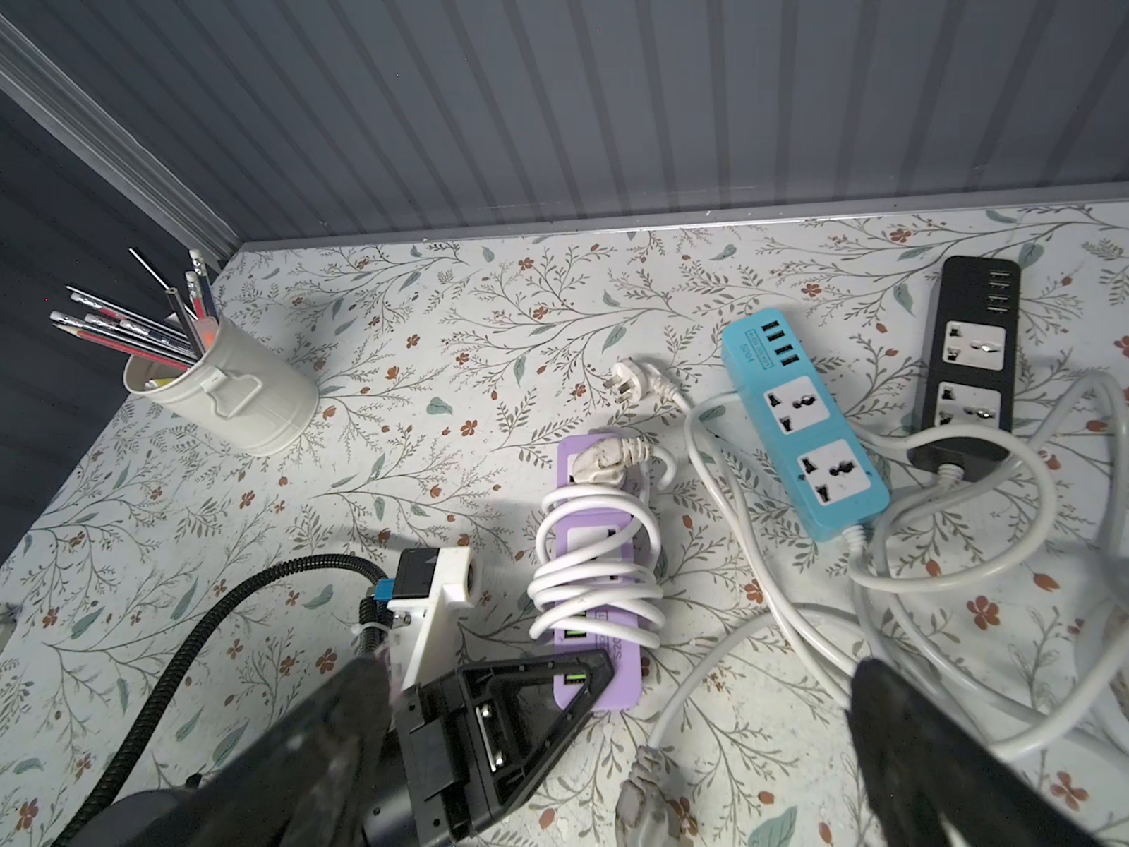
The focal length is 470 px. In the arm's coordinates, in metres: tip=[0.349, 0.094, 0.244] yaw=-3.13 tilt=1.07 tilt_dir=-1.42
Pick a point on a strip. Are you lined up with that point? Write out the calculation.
Strip: pixel (623, 661)
Where the gripper would land if lowered vertically: (713, 732)
Gap right in the picture ~ -0.041 m
Gap up in the picture ~ 0.028 m
Picture right, in the arm's axes = (cos(yaw), sin(yaw)) = (cos(-3.13), sin(-3.13)) = (-1.000, -0.012)
Picture up, in the arm's axes = (-sin(yaw), cos(yaw)) = (0.012, -1.000)
Move = gap right * picture right + gap up * picture up = -0.041 * (-1.000, -0.012) + 0.028 * (0.012, -1.000) = (0.041, -0.028) m
Target = tip + move = (0.349, 0.094) + (0.041, -0.028) = (0.390, 0.066) m
Length of the move = sqrt(0.041**2 + (-0.028)**2) = 0.050 m
Lined up (within 0.02 m)? 0.050 >= 0.02, so no
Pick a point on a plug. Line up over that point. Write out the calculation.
Plug: pixel (602, 464)
Where the gripper would land if lowered vertically: (713, 732)
Gap right in the picture ~ -0.051 m
Gap up in the picture ~ 0.133 m
Picture right, in the arm's axes = (cos(yaw), sin(yaw)) = (cos(-3.13), sin(-3.13)) = (-1.000, -0.012)
Picture up, in the arm's axes = (-sin(yaw), cos(yaw)) = (0.012, -1.000)
Move = gap right * picture right + gap up * picture up = -0.051 * (-1.000, -0.012) + 0.133 * (0.012, -1.000) = (0.053, -0.132) m
Target = tip + move = (0.349, 0.094) + (0.053, -0.132) = (0.402, -0.038) m
Length of the move = sqrt(0.053**2 + (-0.132)**2) = 0.142 m
Lined up before moving (within 0.02 m)? 0.142 >= 0.02, so no
